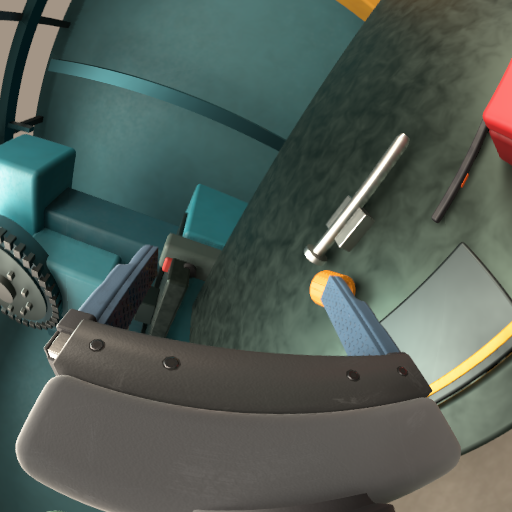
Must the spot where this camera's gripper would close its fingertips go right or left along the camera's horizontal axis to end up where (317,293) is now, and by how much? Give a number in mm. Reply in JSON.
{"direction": "right", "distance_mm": 110}

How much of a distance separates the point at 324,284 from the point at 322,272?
36 mm

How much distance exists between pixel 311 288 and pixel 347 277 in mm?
66

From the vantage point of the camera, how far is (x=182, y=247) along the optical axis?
1422 millimetres

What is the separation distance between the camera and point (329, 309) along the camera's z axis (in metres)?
0.145

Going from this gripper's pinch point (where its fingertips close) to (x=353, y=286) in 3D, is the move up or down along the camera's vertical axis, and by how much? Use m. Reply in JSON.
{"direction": "down", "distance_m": 0.040}

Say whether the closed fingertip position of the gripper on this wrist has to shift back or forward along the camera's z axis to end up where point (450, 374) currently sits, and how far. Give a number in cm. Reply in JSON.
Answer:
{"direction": "forward", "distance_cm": 3.3}

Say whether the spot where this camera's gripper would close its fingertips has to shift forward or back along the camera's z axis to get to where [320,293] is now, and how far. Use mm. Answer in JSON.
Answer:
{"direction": "forward", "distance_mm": 233}

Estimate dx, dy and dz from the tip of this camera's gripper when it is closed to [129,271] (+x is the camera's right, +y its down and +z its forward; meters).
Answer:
(-0.054, -0.005, -0.046)

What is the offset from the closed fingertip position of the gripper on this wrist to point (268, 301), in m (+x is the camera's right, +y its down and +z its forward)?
(0.042, 0.114, 0.513)

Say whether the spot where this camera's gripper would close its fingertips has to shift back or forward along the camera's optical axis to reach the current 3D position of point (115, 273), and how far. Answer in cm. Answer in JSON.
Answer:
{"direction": "back", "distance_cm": 5.0}

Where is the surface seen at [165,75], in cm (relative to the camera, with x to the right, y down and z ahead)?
(-123.6, -246.5, 250.9)

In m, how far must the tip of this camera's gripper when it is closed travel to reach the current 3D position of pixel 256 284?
0.625

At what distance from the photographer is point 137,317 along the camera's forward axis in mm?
1612

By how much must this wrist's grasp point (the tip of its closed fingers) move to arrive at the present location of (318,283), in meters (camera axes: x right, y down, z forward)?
(0.112, 0.034, 0.244)

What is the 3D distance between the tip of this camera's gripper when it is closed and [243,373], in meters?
0.098

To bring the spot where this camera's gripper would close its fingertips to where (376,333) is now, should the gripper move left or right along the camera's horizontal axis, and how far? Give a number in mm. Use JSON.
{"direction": "right", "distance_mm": 65}

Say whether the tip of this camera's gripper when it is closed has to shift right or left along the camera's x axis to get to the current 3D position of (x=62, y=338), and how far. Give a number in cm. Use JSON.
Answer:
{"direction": "left", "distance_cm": 5.5}

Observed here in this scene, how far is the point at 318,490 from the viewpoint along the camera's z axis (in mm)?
29
